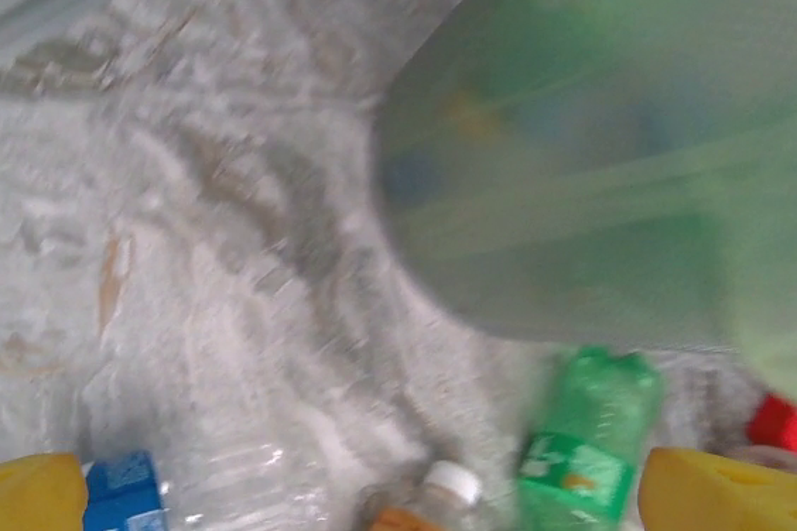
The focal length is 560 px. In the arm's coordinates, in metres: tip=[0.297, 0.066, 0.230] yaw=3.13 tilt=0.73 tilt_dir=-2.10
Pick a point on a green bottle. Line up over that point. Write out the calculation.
Green bottle: pixel (578, 470)
Where the gripper would land: (192, 406)
Error right in the picture ≈ 0.209 m
Error up in the picture ≈ -0.040 m
Picture right, in the arm's axes = (cos(yaw), sin(yaw)) = (cos(3.13), sin(3.13)) = (-1.000, 0.012)
Picture up, in the arm's axes = (-sin(yaw), cos(yaw)) = (-0.012, -1.000)
Move = error right × picture right + error up × picture up = 0.209 × (-1.000, 0.012) + (-0.040) × (-0.012, -1.000) = (-0.209, 0.043) m
New position = tip + move = (0.297, 0.066) + (-0.209, 0.043) = (0.088, 0.109) m
Distance to move = √((-0.209)² + 0.043²) = 0.213 m
Lined up to begin with (within 0.02 m)? 0.213 ≥ 0.02, so no
